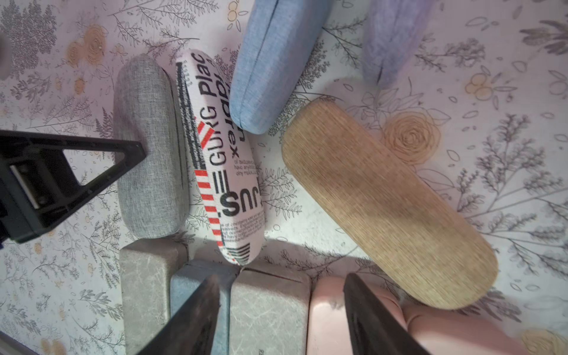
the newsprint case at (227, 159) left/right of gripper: Left.
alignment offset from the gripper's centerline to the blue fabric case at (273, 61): 0.006 m to the left and 0.092 m up.
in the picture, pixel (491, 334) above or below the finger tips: Below.
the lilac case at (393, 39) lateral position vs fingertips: 0.062 m to the right.
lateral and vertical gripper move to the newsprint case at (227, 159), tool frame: 0.041 m to the left and 0.030 m up.
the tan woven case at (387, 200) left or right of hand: Right.
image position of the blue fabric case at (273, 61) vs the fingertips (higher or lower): Higher.
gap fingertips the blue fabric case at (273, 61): 0.128 m.
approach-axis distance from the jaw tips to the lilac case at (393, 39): 0.069 m.
